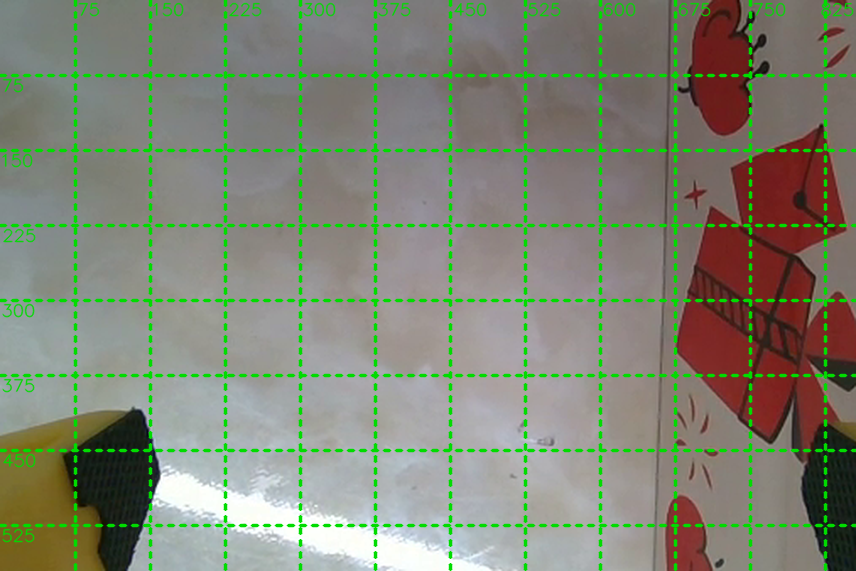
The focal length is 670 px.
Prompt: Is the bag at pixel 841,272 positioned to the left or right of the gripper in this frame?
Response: Right, no doubt.

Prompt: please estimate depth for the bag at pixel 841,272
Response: Looks like 14.1 centimetres.

